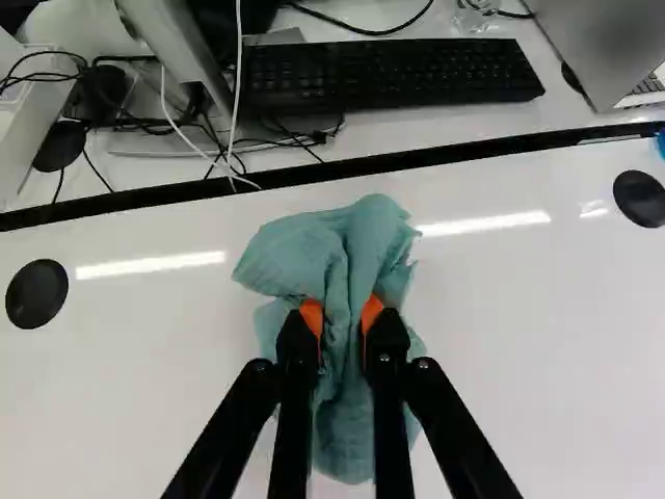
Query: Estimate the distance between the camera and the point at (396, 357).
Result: about 4.5 inches
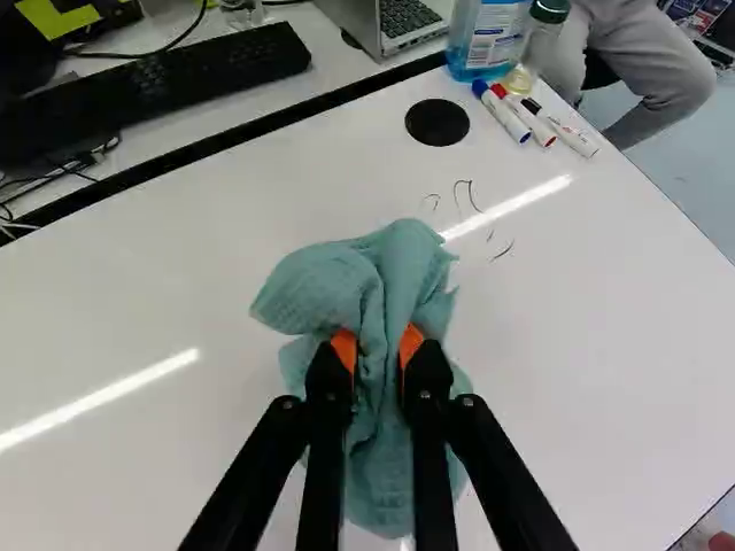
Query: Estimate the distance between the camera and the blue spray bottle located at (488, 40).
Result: about 13.9 inches
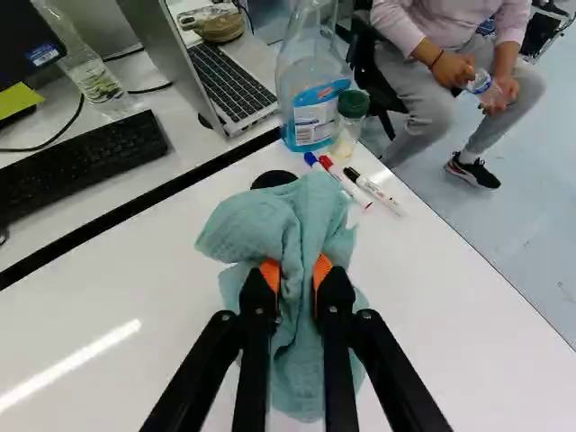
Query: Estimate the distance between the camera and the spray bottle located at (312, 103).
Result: about 12.0 inches
